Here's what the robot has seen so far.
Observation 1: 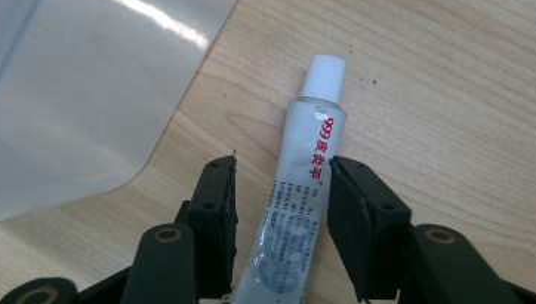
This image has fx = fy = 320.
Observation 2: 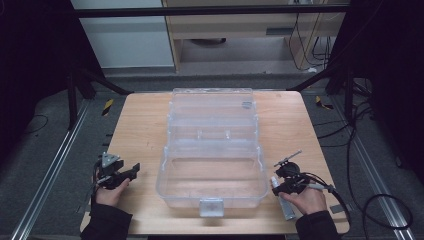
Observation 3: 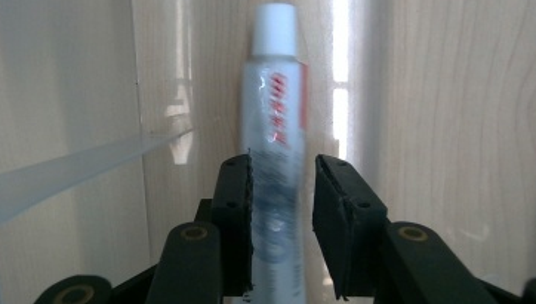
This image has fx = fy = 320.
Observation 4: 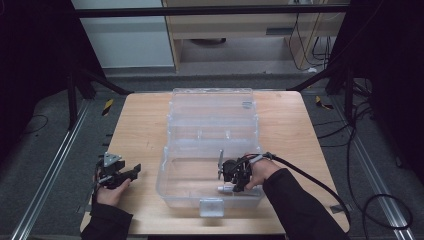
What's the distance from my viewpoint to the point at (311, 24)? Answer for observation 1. 0.133 metres from the camera.
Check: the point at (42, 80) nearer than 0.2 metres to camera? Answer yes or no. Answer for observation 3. Yes
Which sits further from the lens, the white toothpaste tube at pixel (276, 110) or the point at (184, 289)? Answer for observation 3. I think the white toothpaste tube at pixel (276, 110).
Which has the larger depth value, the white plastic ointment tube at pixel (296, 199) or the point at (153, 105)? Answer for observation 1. I think the point at (153, 105).
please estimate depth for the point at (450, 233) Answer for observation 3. Approximately 0.133 metres.
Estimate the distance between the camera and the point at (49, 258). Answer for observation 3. Roughly 0.134 metres.
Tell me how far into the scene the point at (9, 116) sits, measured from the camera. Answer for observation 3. Maybe 0.123 metres.
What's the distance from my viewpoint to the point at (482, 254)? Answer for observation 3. Approximately 0.135 metres.
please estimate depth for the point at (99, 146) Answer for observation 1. It's about 0.135 metres away.
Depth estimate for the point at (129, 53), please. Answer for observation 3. It's 0.119 metres away.
